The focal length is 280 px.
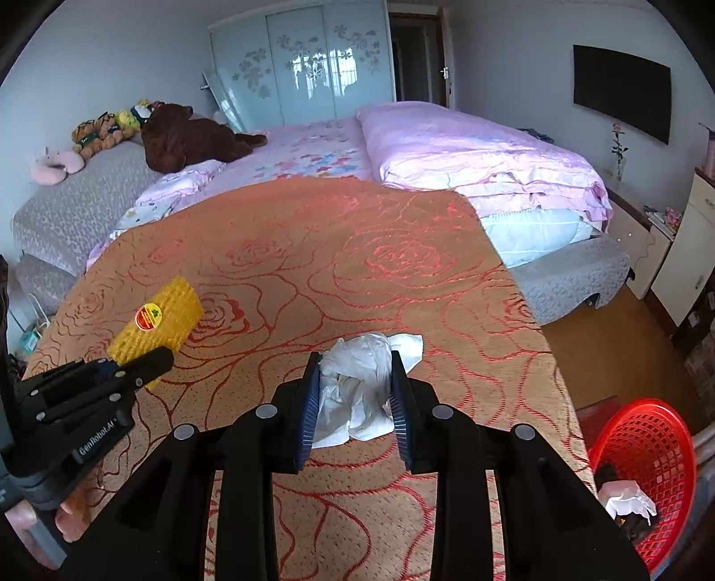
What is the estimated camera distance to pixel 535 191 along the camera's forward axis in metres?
0.624

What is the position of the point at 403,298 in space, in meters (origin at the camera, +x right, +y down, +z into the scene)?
(0.037, 0.003, 0.211)

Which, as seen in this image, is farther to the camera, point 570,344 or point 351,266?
point 570,344

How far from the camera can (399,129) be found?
763 millimetres

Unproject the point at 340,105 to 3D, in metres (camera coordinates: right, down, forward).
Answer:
(-0.185, -2.410, 2.915)

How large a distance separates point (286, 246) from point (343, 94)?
3552 millimetres

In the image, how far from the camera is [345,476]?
0.120 metres

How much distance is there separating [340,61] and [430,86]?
124.5 centimetres

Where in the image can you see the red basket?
(648, 447)

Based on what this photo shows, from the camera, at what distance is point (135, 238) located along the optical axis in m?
0.353

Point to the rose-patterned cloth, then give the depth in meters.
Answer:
(402, 277), 0.229 meters

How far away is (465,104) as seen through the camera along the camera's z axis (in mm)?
2922

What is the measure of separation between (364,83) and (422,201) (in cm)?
347.9

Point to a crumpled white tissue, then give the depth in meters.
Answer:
(362,393), 0.098 meters

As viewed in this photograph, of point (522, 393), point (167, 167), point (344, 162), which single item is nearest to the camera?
point (522, 393)

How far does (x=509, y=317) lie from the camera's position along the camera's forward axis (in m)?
0.186

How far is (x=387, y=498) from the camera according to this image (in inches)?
4.29

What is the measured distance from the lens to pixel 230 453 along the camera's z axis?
5.5 centimetres

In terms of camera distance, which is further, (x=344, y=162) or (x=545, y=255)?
(x=344, y=162)

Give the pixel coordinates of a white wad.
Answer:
(628, 500)

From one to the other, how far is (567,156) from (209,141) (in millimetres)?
1657
